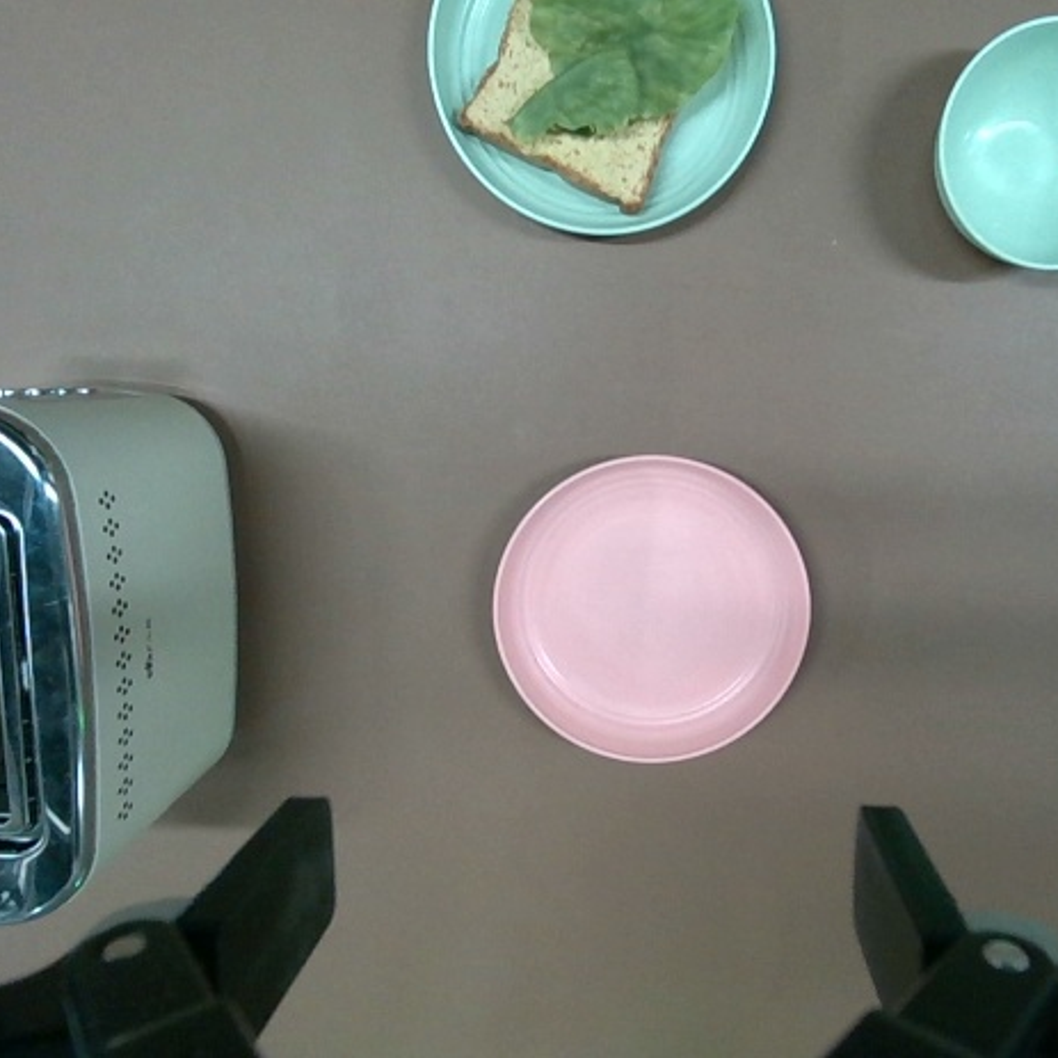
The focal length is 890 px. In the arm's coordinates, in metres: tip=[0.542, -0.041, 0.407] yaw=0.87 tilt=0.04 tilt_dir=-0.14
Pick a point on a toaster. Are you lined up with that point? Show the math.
Toaster: at (53, 647)
Spot straight below the gripper: (623, 539)
Offset right in the image ≈ -0.257 m
Offset up in the image ≈ -0.019 m
Image right, in the arm's axes = (cos(yaw), sin(yaw)) = (cos(0.87), sin(0.87)) = (0.645, 0.764)
Image up, in the arm's axes = (-sin(yaw), cos(yaw)) = (-0.764, 0.645)
Move = offset right × image right + offset up × image up = -0.257 × (0.645, 0.764) + (-0.019) × (-0.764, 0.645) = (-0.151, -0.209) m
Target = tip + move = (0.542, -0.041) + (-0.151, -0.209) = (0.391, -0.250) m
Length of the move = √((-0.151)² + (-0.209)²) = 0.258 m
Lined up (within 0.02 m)? 0.258 ≥ 0.02, so no
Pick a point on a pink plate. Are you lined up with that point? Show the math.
Pink plate: at (652, 608)
Spot straight below the gripper: (623, 539)
Offset right in the image ≈ 0.018 m
Offset up in the image ≈ -0.046 m
Image right, in the arm's axes = (cos(yaw), sin(yaw)) = (cos(0.87), sin(0.87)) = (0.645, 0.764)
Image up, in the arm's axes = (-sin(yaw), cos(yaw)) = (-0.764, 0.645)
Move = offset right × image right + offset up × image up = 0.018 × (0.645, 0.764) + (-0.046) × (-0.764, 0.645) = (0.047, -0.016) m
Target = tip + move = (0.542, -0.041) + (0.047, -0.016) = (0.589, -0.057) m
Length of the move = √(0.047² + (-0.016)²) = 0.050 m
Lined up (within 0.02 m)? 0.050 ≥ 0.02, so no
